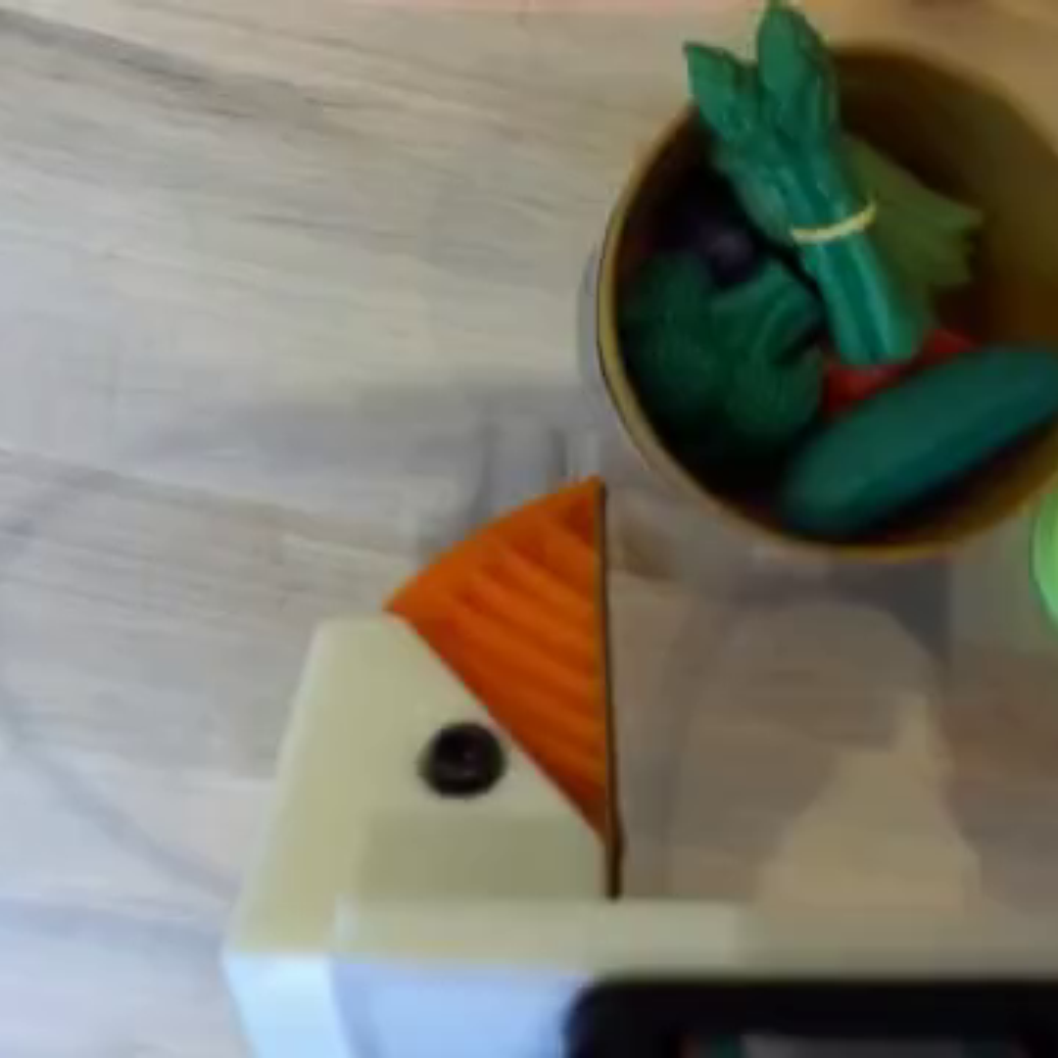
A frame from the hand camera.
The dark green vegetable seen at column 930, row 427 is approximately thirty-two millimetres in width.
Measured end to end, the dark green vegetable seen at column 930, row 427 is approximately ninety-three millimetres.
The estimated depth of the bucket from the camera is three hundred twenty-four millimetres.
